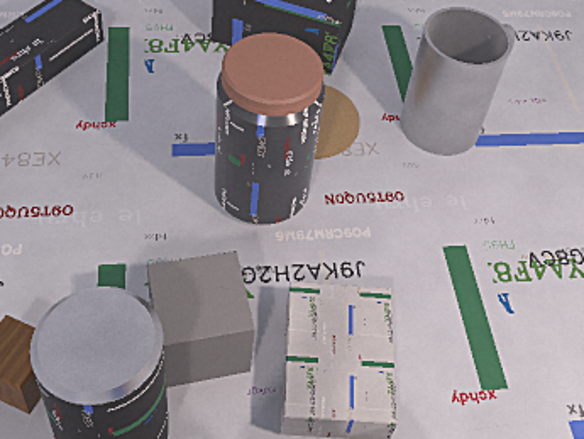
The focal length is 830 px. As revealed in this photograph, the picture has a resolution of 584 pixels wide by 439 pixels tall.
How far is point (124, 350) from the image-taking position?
0.432 m

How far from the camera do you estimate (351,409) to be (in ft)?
1.721

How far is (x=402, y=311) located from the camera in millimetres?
601

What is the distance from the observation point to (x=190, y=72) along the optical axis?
72.5 cm

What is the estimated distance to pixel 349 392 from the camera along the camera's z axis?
0.531 metres

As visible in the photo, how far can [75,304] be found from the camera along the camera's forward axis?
0.445 m

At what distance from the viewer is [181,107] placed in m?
0.699

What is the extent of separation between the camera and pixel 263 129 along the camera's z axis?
543 millimetres
